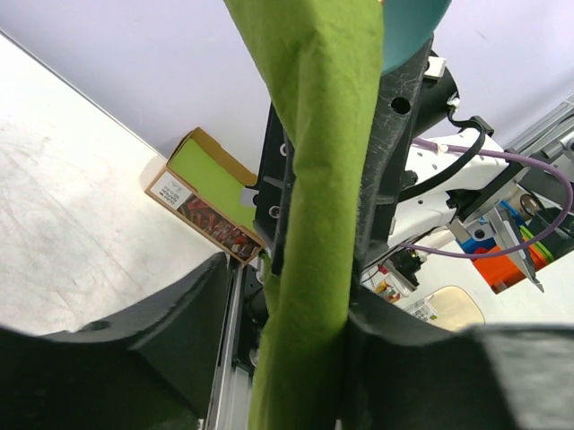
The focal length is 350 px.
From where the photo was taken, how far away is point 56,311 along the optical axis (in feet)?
1.085

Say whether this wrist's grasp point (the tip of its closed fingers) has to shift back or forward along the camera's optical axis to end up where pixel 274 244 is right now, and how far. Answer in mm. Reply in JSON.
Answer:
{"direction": "back", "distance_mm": 46}

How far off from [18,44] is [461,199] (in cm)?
70.8

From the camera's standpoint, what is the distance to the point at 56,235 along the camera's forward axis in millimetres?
385

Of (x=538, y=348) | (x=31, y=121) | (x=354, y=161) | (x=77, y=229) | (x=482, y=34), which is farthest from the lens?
(x=482, y=34)

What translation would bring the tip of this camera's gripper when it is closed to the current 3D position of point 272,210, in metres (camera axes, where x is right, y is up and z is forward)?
(-0.001, 0.021, 0.018)

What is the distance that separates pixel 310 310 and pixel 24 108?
0.562m

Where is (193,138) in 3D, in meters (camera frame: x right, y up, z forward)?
(-0.184, 0.162, 0.707)

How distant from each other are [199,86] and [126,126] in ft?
0.556

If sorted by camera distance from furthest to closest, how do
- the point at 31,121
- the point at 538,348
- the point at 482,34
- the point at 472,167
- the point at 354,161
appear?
1. the point at 482,34
2. the point at 31,121
3. the point at 472,167
4. the point at 354,161
5. the point at 538,348

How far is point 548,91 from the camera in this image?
658mm

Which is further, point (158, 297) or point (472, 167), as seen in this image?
point (472, 167)

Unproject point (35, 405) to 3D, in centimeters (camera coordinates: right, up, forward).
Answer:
(-2.7, -2.0, 3.8)

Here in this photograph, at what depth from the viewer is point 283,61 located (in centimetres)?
8.1

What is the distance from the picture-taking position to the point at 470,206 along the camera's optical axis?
45.3 cm

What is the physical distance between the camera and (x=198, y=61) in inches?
25.01

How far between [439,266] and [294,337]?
2.795 meters

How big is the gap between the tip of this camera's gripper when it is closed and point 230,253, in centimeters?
45.9

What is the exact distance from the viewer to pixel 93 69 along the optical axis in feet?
2.078

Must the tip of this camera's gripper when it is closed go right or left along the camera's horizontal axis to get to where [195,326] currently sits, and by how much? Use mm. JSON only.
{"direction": "left", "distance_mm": 18}

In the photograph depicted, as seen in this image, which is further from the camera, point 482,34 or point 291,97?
point 482,34

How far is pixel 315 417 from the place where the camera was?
78mm

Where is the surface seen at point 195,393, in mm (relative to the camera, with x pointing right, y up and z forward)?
(-23, -44, 89)

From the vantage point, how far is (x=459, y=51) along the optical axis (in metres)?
0.611

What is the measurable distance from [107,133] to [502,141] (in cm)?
74.4

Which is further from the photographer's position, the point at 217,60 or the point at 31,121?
the point at 217,60

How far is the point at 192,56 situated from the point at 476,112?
0.544m
